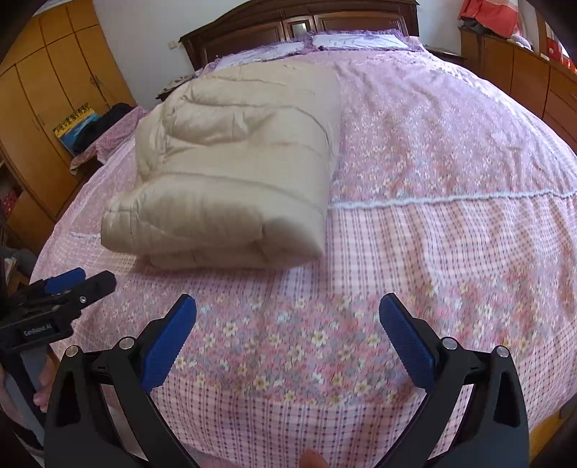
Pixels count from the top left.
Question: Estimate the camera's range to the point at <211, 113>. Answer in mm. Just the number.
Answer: 190

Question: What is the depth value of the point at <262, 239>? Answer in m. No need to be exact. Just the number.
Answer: 0.14

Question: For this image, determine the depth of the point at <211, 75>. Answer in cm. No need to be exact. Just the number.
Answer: 21

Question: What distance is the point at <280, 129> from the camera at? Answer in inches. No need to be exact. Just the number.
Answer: 7

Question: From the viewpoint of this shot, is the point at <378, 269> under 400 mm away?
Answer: yes

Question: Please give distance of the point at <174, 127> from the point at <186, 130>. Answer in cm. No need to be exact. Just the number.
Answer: 2

